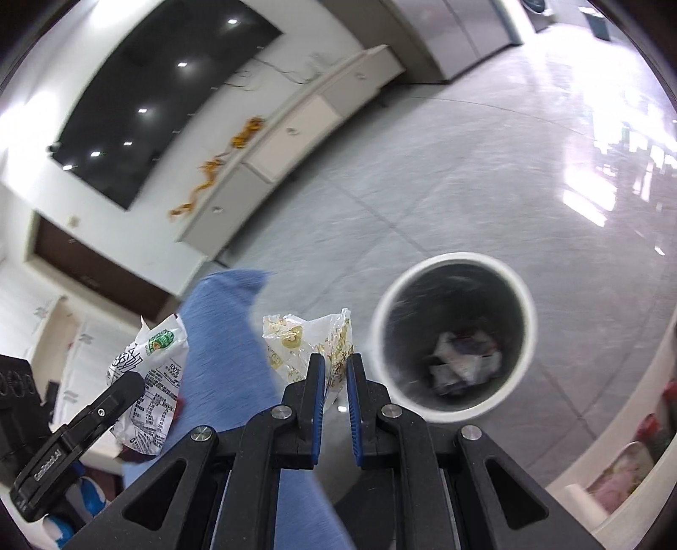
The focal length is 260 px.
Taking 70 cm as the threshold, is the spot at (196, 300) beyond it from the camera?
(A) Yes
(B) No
B

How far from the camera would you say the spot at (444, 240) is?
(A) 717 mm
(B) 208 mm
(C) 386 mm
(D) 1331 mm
A

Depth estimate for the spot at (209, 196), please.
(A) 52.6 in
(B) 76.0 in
A

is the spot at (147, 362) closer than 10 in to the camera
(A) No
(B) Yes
B

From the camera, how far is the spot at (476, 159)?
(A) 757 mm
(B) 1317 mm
A

